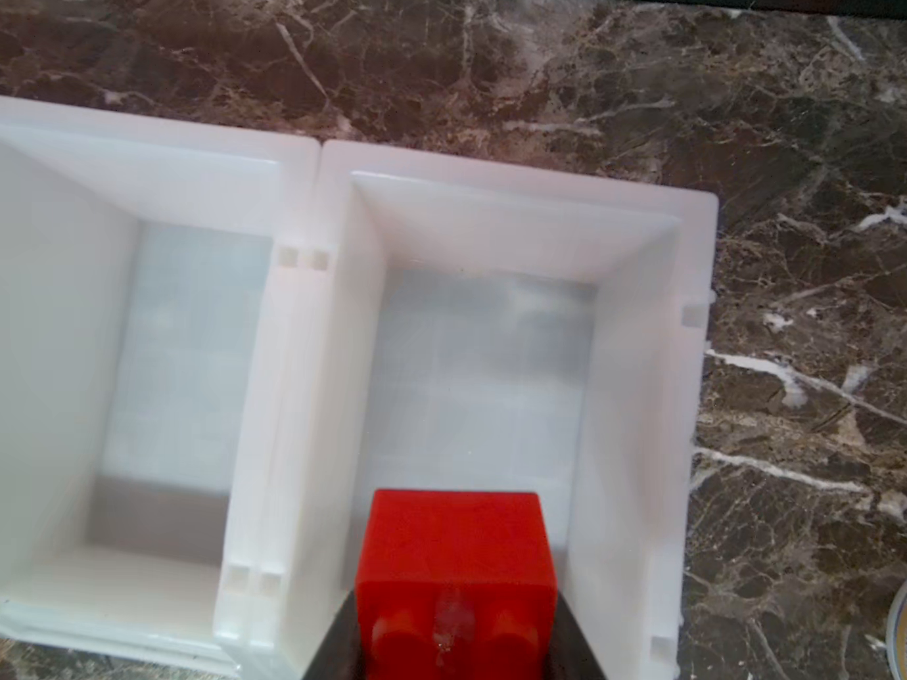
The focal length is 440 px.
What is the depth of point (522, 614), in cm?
6.7
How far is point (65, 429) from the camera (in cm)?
18.4
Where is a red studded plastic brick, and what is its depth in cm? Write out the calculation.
Position in the image: (455, 571)
Edge pixels: (357, 613), (553, 613)
Apparent size = 553 - 357 = 196 px
Physical size: about 3.0 cm
Depth = focal length * physical size / apparent size = 440 * 3.0 / 196 = 6.7 cm
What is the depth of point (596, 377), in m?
0.195
